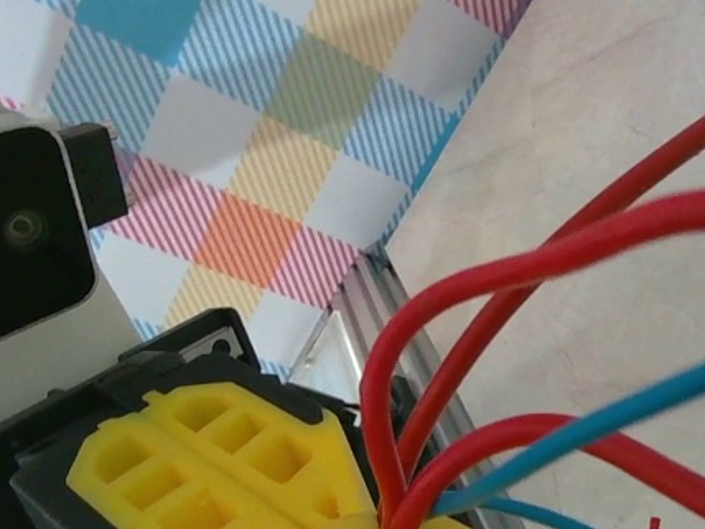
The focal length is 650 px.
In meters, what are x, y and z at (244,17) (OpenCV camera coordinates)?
(-0.096, -0.220, 0.599)

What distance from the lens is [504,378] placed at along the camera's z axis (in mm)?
421

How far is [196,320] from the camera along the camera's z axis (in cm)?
18.5

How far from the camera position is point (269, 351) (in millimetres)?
762

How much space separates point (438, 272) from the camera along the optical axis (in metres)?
0.550

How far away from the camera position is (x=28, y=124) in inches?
5.09

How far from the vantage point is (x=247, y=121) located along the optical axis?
0.639 m

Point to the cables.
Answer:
[606,224]

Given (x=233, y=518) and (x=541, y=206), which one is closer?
(x=233, y=518)

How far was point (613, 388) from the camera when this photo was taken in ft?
1.107

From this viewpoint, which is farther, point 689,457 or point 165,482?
point 689,457

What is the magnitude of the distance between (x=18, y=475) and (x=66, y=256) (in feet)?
0.155

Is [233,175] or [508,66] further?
[233,175]

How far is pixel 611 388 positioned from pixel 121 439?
11.16 inches

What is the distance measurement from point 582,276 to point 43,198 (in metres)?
0.329

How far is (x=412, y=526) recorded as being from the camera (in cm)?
7.2

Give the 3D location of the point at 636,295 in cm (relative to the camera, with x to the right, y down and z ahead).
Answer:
(15.6, 1.7, 34.7)

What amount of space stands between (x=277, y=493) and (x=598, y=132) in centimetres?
38.8
